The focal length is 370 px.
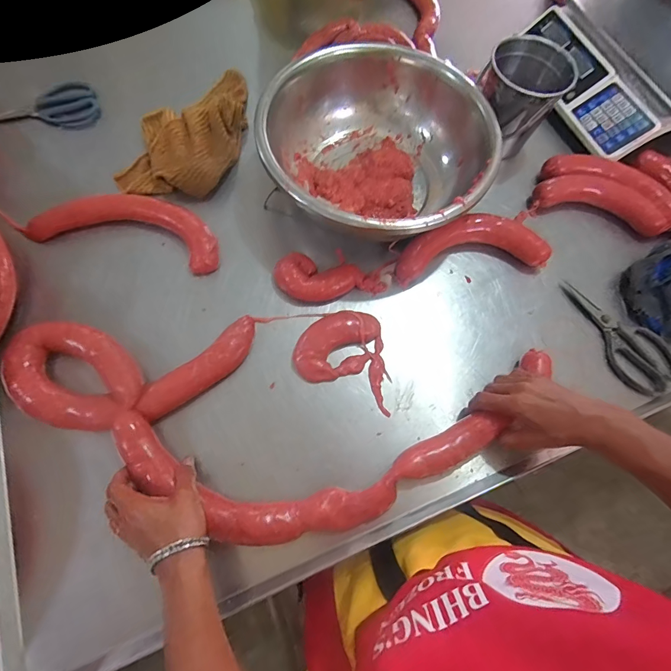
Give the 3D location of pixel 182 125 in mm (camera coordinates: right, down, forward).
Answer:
(-253, -347, 614)

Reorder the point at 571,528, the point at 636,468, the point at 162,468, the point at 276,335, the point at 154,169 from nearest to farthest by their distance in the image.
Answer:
the point at 636,468, the point at 162,468, the point at 276,335, the point at 154,169, the point at 571,528

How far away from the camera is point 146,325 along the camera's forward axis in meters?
0.539

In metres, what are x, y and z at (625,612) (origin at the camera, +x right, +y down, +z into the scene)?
(0.185, 0.177, 0.237)

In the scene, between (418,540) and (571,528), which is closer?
(418,540)

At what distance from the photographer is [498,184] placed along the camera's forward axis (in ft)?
2.184

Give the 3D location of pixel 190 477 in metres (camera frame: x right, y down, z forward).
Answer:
(-0.166, 0.163, 0.426)

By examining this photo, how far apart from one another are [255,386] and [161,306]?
19.0 centimetres

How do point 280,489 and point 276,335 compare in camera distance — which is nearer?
point 280,489

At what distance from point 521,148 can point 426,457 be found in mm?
581

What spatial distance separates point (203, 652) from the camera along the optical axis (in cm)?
31.9

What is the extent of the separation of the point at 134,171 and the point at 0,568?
1.845 feet

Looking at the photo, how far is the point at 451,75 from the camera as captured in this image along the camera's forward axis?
559 millimetres

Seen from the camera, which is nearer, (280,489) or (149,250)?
(280,489)

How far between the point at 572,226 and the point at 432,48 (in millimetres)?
451

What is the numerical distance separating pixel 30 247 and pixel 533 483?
1520mm

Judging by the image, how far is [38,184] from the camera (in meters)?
0.584

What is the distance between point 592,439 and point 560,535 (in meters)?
1.173

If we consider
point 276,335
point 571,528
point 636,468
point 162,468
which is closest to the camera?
point 636,468

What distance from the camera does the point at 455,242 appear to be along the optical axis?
59.0 centimetres

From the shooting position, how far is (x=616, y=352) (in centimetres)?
55.6

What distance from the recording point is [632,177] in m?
0.616

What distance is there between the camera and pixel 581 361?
1.811 ft
